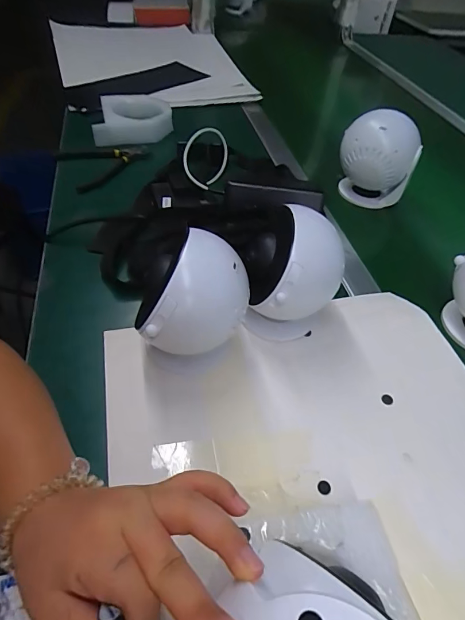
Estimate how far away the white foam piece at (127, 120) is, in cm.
70.9
